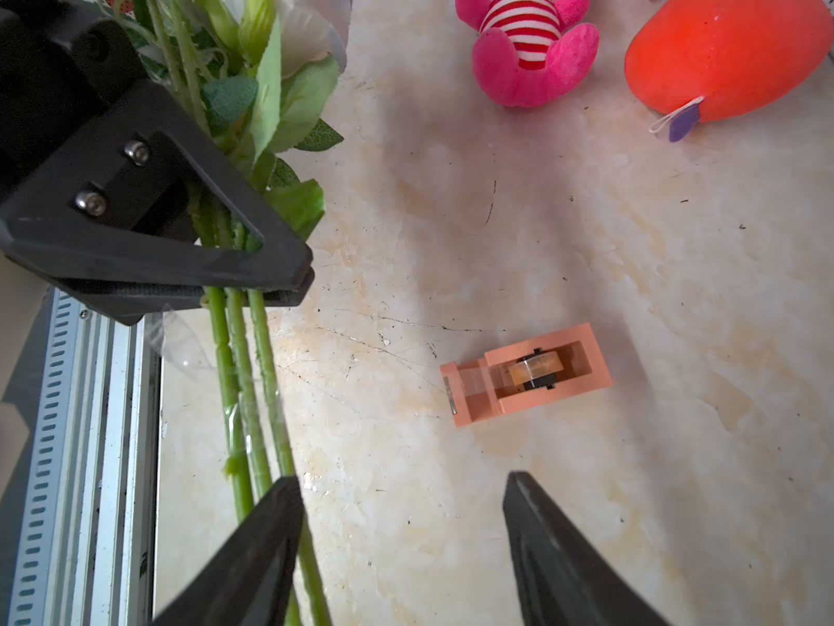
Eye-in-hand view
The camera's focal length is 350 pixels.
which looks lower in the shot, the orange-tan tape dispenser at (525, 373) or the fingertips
the fingertips
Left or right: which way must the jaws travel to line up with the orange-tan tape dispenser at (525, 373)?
right
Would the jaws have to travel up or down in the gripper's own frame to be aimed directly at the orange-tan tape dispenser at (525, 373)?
down
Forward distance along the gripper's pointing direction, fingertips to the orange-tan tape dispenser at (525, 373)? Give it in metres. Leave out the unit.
0.148
